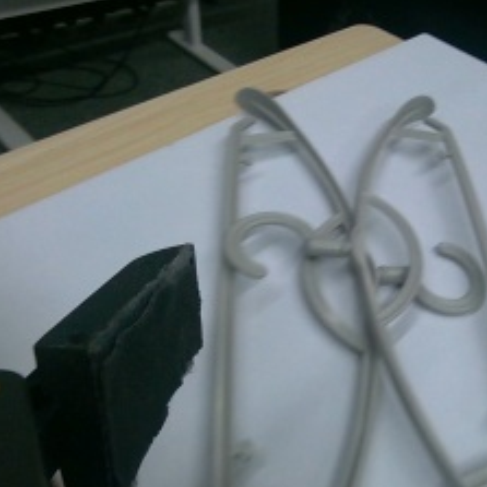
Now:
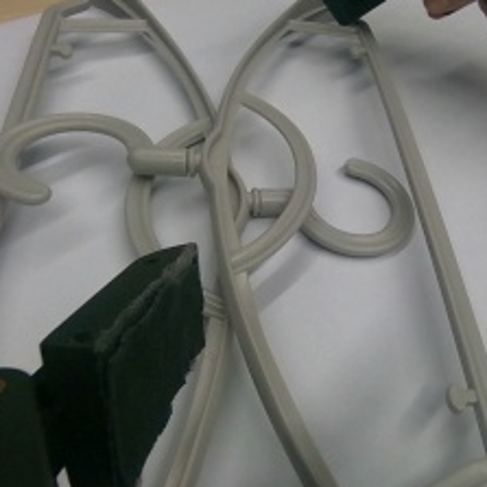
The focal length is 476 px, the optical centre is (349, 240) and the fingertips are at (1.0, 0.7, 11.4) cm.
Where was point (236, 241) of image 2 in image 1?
[378, 304]
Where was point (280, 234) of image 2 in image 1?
[404, 300]
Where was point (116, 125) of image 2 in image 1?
[293, 220]
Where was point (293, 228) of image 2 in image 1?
[411, 295]
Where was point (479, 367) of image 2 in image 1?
out of view
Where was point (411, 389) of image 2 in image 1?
[486, 403]
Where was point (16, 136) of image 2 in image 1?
[238, 231]
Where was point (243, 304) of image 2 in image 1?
[387, 345]
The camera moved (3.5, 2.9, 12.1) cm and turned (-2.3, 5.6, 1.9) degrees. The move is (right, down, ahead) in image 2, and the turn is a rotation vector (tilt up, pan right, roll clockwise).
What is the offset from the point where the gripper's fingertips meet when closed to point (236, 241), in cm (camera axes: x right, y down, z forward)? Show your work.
Same point in image 1: (378, 304)
Lens distortion: small
Without the rotation = (378, 304) rotated by (2.3, -5.6, -1.9) degrees = (333, 284)
Disparity in x = 333 − 236 = 97 px
Pixels from centre = 333 − 349 = -16 px
Depth = (focal length × move right − pixels from centre × move ahead) / disparity = (476 × 3.5 − (-16) × 12.1) / 97 = (1666 − (-193.6)) / 97 = 1859.6 / 97 = 19.2 cm
Right of the camera = (x − centre x) × depth / focal length = (236 − 349) × 19.2 / 476 = -4.6 cm
Down from the camera = (y − centre y) × depth / focal length = (241 − 240) × 19.2 / 476 = 0.0 cm
From the fingertips = (right, down, depth) − fingertips = (-4.6, 0.0, 19.2) − (1.0, 0.7, 11.4) = (-5.6, -0.7, 7.8) cm
Between the fingers? no
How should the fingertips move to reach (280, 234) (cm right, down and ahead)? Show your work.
Same point in image 1: (404, 300)
Lens distortion: small
Without the rotation = (404, 300) rotated by (2.3, -5.6, -1.9) degrees = (359, 279)
Disparity in x = 359 − 280 = 79 px
Pixels from centre = 359 − 349 = 10 px
Depth = (focal length × move right − pixels from centre × move ahead) / disparity = (476 × 3.5 − 10 × 12.1) / 79 = (1666 − 121) / 79 = 1545 / 79 = 19.6 cm
Right of the camera = (x − centre x) × depth / focal length = (280 − 349) × 19.6 / 476 = -2.8 cm
Down from the camera = (y − centre y) × depth / focal length = (234 − 240) × 19.6 / 476 = -0.2 cm
From the fingertips = (right, down, depth) − fingertips = (-2.8, -0.2, 19.6) − (1.0, 0.7, 11.4) = (-3.8, -0.9, 8.2) cm
Between the fingers? no
